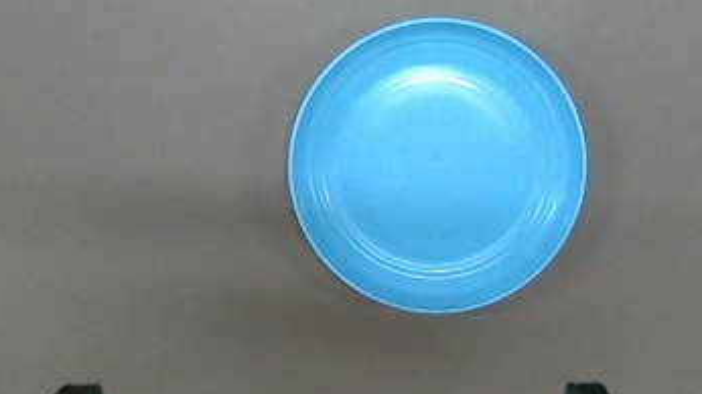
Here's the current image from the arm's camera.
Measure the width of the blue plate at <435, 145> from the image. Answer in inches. Roughly 7.8 in.
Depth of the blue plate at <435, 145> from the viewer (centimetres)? Roughly 53.9 cm.
